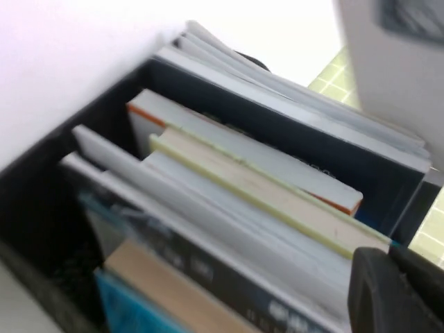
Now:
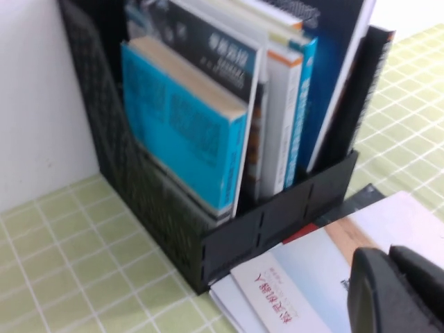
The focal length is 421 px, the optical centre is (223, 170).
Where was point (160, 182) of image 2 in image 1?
out of view
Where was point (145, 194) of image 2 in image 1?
out of view
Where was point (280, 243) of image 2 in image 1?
out of view
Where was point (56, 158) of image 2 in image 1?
out of view
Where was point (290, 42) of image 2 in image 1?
hidden
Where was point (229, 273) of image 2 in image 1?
out of view
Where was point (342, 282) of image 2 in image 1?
out of view
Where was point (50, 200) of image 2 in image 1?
out of view
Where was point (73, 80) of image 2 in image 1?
[13, 279]
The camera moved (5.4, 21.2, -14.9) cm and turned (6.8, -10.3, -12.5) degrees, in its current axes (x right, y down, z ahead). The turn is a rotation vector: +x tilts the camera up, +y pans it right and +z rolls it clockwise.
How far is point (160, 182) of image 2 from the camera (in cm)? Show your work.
In image 1: out of view, so can't triangulate
Depth by eye ≈ 48.1 cm
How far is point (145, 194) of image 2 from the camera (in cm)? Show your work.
In image 1: out of view, so can't triangulate
Depth by eye ≈ 50.6 cm
